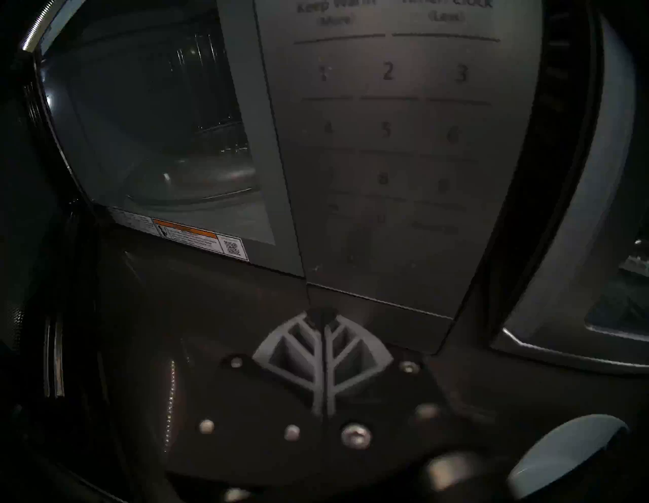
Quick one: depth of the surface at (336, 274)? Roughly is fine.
13 cm
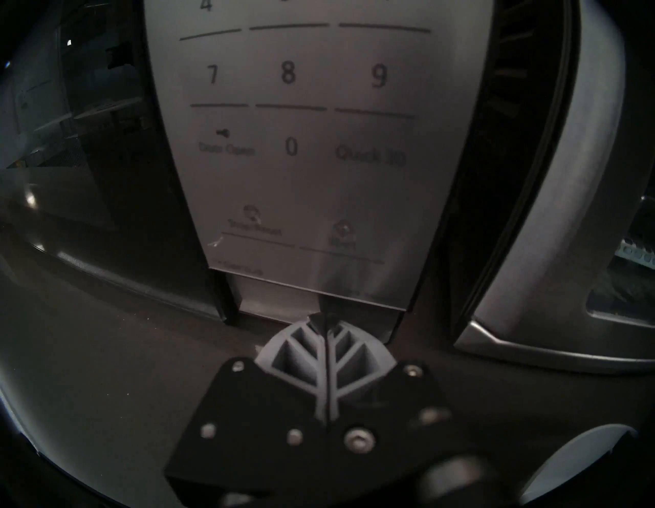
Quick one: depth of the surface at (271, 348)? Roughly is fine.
9 cm
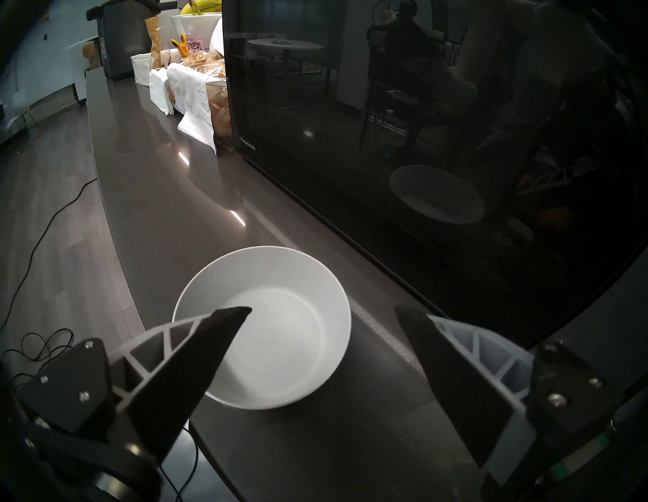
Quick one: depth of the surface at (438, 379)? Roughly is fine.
8 cm
